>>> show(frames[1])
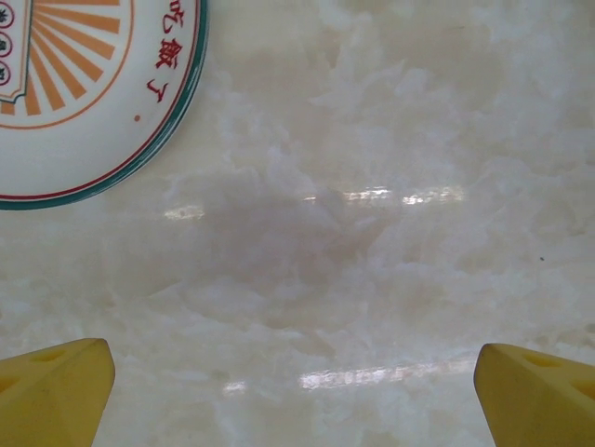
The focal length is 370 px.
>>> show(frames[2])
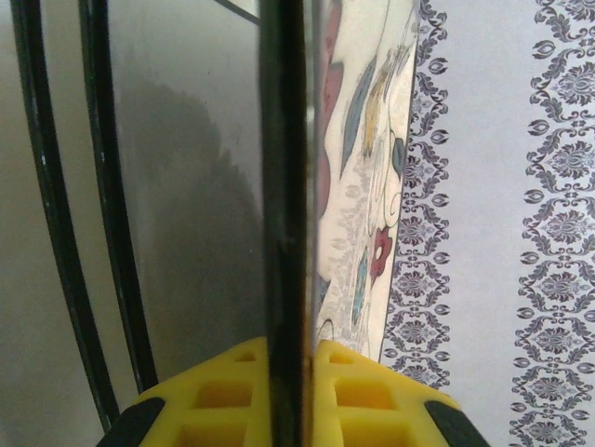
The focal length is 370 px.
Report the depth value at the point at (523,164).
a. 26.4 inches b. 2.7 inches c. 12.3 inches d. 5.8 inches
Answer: c
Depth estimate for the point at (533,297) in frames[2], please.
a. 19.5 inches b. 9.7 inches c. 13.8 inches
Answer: c
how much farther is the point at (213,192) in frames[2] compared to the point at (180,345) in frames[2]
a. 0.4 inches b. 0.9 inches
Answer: b
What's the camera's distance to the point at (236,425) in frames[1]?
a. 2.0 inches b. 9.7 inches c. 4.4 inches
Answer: b
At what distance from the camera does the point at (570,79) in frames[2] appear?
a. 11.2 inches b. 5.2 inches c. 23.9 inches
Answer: a
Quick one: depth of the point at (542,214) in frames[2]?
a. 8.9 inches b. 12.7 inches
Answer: b
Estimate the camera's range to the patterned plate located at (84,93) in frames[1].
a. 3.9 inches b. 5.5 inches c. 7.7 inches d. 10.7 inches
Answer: c
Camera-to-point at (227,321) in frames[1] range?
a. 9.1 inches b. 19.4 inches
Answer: a
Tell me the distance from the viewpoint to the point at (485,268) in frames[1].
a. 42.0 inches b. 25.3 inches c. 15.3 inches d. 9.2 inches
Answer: d
